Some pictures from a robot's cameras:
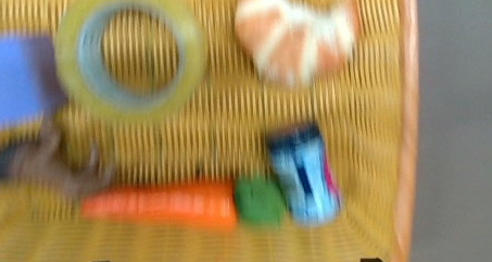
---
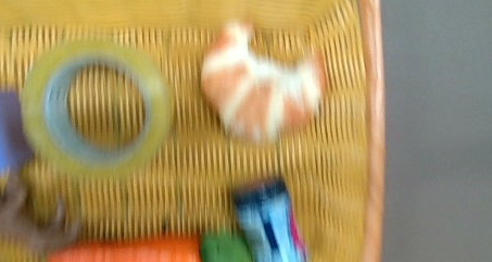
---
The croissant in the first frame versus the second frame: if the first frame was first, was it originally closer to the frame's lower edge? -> No
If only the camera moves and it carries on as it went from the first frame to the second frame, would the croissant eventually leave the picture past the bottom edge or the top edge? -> The bottom edge
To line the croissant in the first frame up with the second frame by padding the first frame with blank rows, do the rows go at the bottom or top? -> Top
